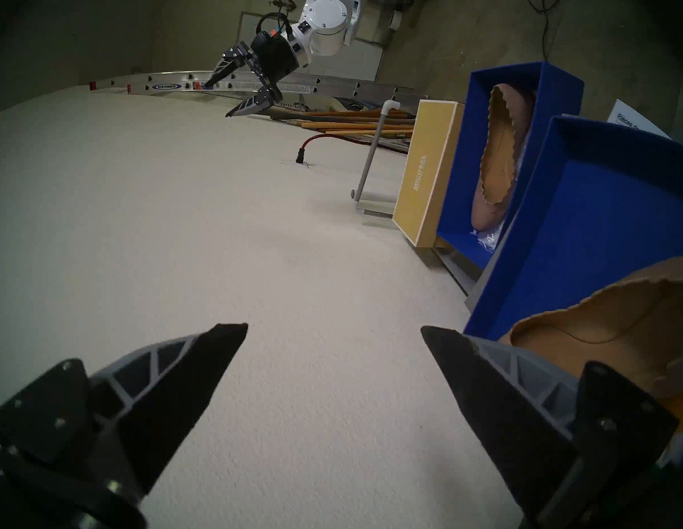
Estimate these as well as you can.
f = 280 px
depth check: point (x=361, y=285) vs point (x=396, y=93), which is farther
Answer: point (x=396, y=93)
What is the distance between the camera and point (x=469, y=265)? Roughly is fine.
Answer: 55 cm
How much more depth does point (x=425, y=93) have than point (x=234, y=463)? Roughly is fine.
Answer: 222 cm
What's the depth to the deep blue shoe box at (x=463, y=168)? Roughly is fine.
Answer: 48 cm
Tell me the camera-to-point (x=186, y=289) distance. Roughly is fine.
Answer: 40 cm
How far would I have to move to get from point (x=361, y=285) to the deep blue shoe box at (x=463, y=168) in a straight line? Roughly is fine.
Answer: 29 cm
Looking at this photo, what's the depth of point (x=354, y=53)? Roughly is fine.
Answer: 352 cm
